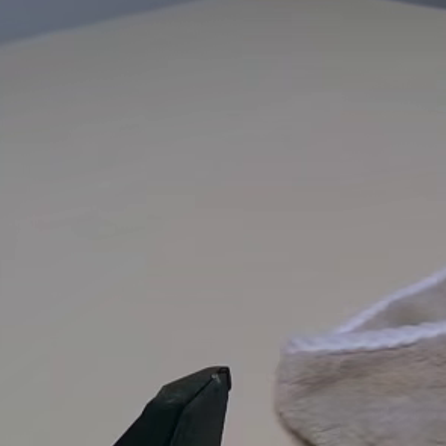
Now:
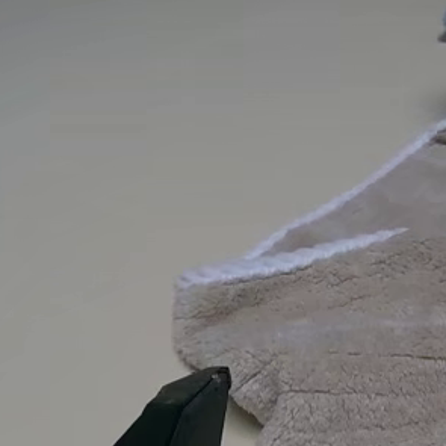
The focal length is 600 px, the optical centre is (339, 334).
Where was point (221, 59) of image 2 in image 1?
[332, 118]
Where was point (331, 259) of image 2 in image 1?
[435, 339]
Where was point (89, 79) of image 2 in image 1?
[208, 128]
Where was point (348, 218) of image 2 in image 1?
out of view
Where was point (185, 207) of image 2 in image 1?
[292, 267]
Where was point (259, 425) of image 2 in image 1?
out of view
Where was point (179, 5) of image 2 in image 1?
[294, 60]
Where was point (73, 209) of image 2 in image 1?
[187, 258]
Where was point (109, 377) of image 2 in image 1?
hidden
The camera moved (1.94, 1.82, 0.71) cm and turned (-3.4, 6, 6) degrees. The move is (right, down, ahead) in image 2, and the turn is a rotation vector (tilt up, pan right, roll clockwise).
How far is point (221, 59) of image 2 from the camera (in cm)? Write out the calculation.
Match in image 1: (332, 118)
Lens distortion: small
With the camera's turn undone = (332, 118) rotated by (3.4, -6, -6) degrees = (243, 80)
Parallax in x = 243 - 221 = 22 px
Pixels from centre = 243 - 339 = -96 px
Depth = (focal length * move right - pixels from centre * move ahead) / parallax = (600 * 1.94 - (-96) * 0.71) / 22 = (1164 - (-68.16)) / 22 = 1232.16 / 22 = 56.0 cm
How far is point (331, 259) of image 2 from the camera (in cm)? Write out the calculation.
Match in image 1: (435, 339)
Lens distortion: small
With the camera's turn undone = (435, 339) rotated by (3.4, -6, -6) degrees = (370, 297)
Parallax in x = 370 - 331 = 39 px
Pixels from centre = 370 - 339 = 31 px
Depth = (focal length * move right - pixels from centre * move ahead) / parallax = (600 * 1.94 - 31 * 0.71) / 39 = (1164 - 22.01) / 39 = 1141.99 / 39 = 29.3 cm
